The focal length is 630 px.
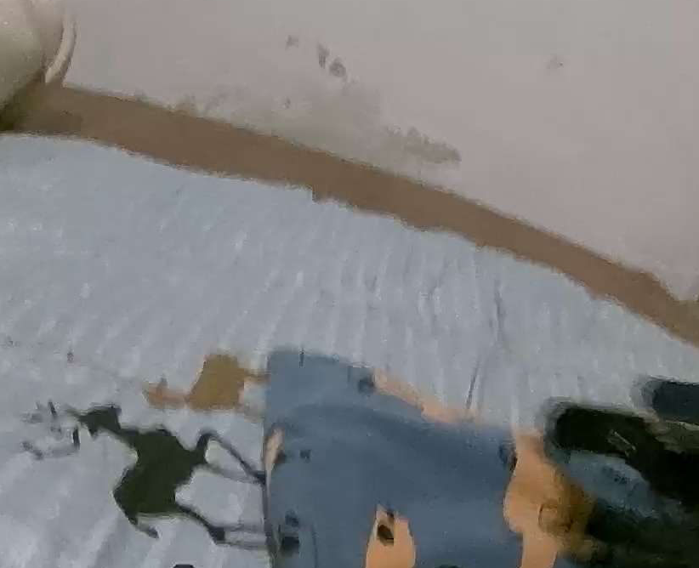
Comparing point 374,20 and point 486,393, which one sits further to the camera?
point 374,20

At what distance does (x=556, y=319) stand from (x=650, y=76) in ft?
3.897

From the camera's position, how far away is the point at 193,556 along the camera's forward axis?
7.15 inches

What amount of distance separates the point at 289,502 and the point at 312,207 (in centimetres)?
51.4

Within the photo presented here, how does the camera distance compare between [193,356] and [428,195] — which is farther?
[428,195]

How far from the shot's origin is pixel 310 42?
1.475m

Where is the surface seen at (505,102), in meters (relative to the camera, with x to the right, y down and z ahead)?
(0.381, -0.459, 1.503)

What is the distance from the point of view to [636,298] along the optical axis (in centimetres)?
127.5

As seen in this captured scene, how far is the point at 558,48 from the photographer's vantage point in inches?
57.14

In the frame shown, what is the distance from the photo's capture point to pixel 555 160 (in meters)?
1.540

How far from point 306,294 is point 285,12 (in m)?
1.211

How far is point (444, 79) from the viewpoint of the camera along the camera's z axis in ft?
4.902

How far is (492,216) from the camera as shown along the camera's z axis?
58.29 inches

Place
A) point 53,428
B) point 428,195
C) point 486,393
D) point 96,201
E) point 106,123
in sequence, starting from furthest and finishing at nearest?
point 428,195
point 106,123
point 96,201
point 486,393
point 53,428

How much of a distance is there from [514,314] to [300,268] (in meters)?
0.200

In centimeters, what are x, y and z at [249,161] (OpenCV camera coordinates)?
(-17.7, -22.6, 114.3)

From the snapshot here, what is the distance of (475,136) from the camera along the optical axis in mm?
1535

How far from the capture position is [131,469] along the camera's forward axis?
0.695ft

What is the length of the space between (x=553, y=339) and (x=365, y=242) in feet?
0.661

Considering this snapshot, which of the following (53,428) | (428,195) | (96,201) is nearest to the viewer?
(53,428)

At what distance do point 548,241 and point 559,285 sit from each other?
31.54 inches

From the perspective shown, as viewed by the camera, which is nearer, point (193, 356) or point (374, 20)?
point (193, 356)

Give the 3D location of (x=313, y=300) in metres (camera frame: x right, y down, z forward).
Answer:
(-0.025, 0.012, 0.450)
